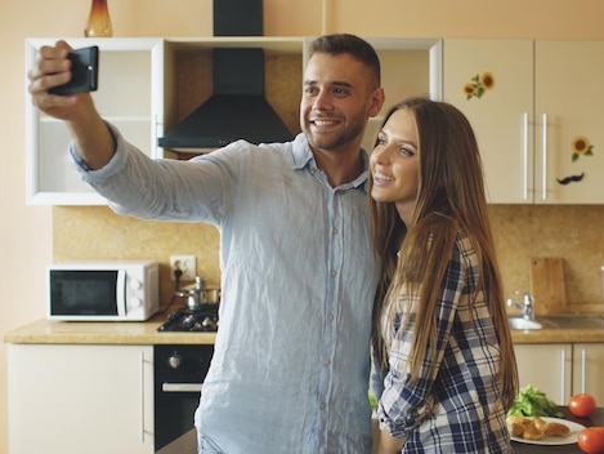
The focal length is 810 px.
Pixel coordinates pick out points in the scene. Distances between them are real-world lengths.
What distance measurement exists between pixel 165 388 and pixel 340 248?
68.0 inches

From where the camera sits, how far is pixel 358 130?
1.75m

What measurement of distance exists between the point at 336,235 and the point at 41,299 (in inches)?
102

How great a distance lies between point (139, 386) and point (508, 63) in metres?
2.03

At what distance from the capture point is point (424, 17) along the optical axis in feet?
12.4

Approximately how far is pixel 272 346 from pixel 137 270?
1985 millimetres

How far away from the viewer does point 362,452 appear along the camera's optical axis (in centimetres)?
163

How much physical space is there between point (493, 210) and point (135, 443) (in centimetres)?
192

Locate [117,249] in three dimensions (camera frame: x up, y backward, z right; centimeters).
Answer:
(-11, -388, -88)

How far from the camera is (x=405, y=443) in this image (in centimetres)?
159

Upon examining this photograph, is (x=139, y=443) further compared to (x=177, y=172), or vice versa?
(x=139, y=443)

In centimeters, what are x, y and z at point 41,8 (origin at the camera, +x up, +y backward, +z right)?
(102, -381, -121)

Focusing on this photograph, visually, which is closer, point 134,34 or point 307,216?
point 307,216

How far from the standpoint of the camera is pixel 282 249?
5.33ft

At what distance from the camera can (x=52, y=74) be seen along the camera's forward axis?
3.39ft

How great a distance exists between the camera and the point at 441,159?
63.7 inches

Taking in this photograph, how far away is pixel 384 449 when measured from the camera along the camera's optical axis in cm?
161

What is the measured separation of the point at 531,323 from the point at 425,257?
2188 millimetres

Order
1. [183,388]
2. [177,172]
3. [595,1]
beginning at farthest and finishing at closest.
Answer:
[595,1] → [183,388] → [177,172]

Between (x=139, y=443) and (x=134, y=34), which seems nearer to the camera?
(x=139, y=443)

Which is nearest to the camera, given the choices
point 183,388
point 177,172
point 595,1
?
point 177,172

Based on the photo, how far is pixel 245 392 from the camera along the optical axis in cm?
158

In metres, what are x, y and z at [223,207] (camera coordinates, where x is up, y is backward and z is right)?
(0.04, -1.64, -0.16)
